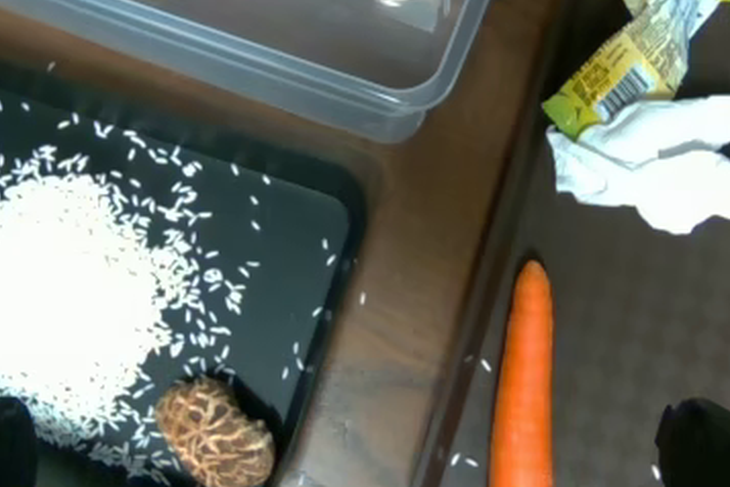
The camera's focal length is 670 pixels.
After trading the spots of the carrot seen at 522,414 and the white tissue seen at 645,164, which way would the white tissue seen at 645,164 have moved in the picture, left or right? -> left
If the gripper moves right in the camera's view, relative to the white tissue seen at 645,164 is it heading away from it or toward it? -> toward it
To bring the carrot seen at 522,414 within the gripper's grasp, should the gripper travel toward the camera image's right side? -> yes
Scanning upward from the bottom edge of the image, which of the white tissue seen at 645,164 or the carrot seen at 522,414 do you hit first? -> the carrot
If you had to point to where the black tray seen at 726,314 isn't, would you point left or right of centre? -> left
